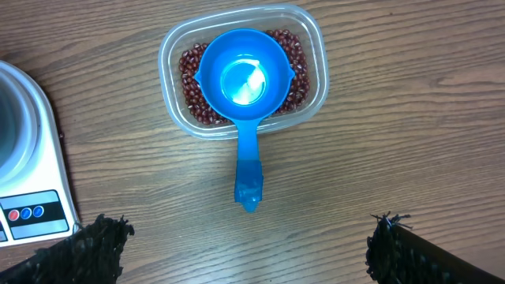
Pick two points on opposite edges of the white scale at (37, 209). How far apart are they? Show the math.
True size ≈ 18.3 cm
Opposite edges: (39, 86), (39, 240)
Size in pixels = 240 − 86 = 154 px
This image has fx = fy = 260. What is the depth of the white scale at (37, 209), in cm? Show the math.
Depth = focal length × true size / size in pixels = 260 × 18.3 / 154 = 30.9 cm
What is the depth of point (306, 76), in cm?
26.9
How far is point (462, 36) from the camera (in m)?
0.318
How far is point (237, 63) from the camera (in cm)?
27.4
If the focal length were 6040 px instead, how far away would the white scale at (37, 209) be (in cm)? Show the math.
Depth = focal length × true size / size in pixels = 6040 × 18.3 / 154 = 717.7 cm
